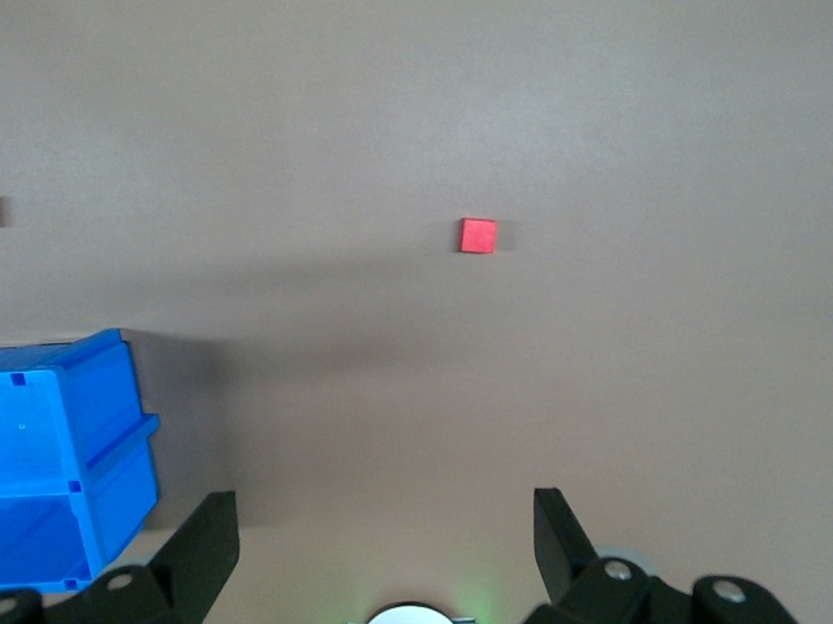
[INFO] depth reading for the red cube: 55cm
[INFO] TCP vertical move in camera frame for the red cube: Up
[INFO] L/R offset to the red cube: Right: 8cm
